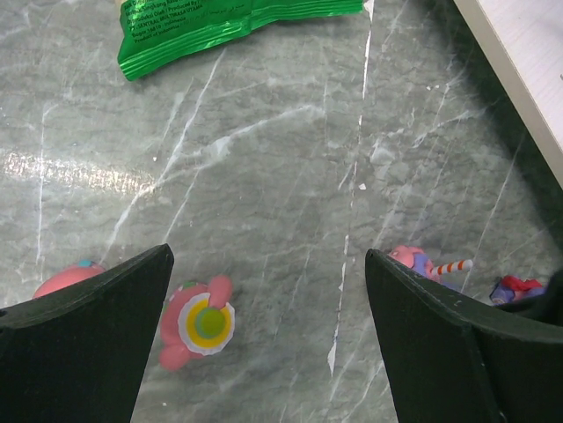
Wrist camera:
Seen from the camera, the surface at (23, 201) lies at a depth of 209 mm.
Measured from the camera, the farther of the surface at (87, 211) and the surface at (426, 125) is the surface at (426, 125).
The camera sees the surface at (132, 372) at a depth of 112 mm.
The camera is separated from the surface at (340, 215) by 282 mm.
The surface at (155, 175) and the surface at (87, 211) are 48 mm apart.
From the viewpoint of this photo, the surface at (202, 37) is 227 mm away.
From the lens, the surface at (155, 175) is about 235 mm away.
